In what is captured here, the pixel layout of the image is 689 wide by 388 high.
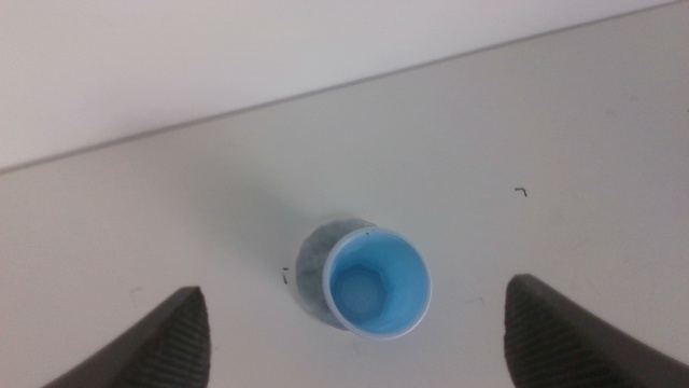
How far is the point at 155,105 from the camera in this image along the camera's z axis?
0.376 metres

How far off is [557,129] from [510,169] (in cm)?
7.6

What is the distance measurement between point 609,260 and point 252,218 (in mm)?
342

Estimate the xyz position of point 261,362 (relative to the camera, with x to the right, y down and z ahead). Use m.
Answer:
(-0.061, 0.123, 0.359)

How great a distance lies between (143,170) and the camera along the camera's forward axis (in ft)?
1.270

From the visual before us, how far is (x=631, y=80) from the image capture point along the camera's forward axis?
1.807ft

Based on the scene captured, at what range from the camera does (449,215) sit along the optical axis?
0.456 metres

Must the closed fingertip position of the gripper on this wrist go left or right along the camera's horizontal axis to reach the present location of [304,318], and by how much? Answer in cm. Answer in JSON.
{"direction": "left", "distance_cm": 3.4}

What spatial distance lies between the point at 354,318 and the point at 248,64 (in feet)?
0.691

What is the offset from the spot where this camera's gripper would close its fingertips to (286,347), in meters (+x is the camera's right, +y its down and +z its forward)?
(-0.047, 0.083, 0.245)

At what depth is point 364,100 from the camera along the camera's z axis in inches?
17.88

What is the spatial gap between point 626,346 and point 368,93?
394 millimetres

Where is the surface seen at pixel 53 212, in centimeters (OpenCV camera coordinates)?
(-21.7, 1.4, 36.6)

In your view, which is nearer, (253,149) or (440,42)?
(253,149)

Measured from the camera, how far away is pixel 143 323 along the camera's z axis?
0.321ft

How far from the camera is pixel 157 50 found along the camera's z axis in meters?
0.323

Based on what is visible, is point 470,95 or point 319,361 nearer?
point 319,361

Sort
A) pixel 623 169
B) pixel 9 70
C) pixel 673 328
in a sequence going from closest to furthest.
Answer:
1. pixel 9 70
2. pixel 673 328
3. pixel 623 169

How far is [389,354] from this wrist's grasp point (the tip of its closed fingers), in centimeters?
27.7

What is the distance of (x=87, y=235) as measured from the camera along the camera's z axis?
0.366 meters

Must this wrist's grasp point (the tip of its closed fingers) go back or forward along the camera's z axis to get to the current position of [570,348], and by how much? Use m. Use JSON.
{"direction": "back", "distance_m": 0.031}

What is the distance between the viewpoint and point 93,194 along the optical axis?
375 mm

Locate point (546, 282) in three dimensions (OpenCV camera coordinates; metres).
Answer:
(0.187, 0.082, 0.452)

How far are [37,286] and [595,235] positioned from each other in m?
0.483

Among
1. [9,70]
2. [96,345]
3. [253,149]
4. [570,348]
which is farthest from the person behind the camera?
[253,149]

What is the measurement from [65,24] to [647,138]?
54.8cm

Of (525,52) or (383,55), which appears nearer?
(383,55)
